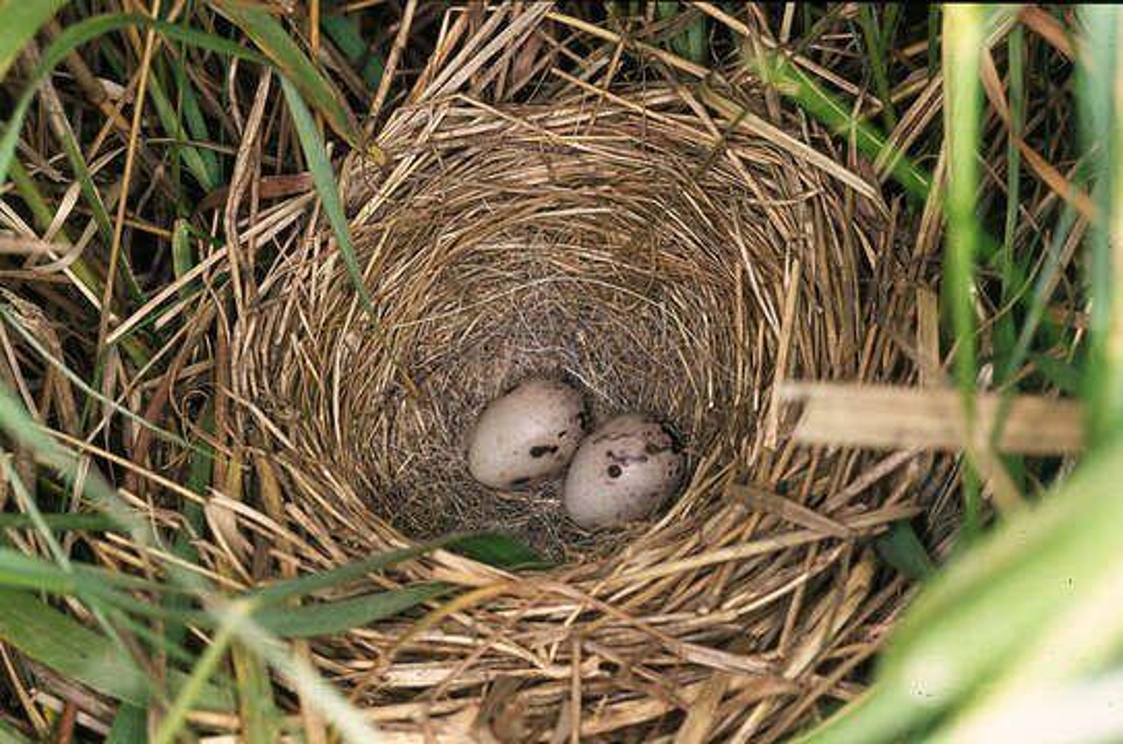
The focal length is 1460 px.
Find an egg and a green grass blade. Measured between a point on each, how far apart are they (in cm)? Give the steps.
Egg: pixel (623, 472), depth ~ 24.0 cm
Green grass blade: pixel (336, 215), depth ~ 19.9 cm
Gap in the image plane ~ 5.6 cm
Depth gap = 24.0 - 19.9 = 4.1 cm
Straight-line distance = sqrt(gap in the image plane**2 + depth gap**2) = sqrt(5.6**2 + 4.1**2) = 6.9 cm
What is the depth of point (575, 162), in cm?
23.0
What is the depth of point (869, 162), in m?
0.206
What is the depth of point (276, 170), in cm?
22.9
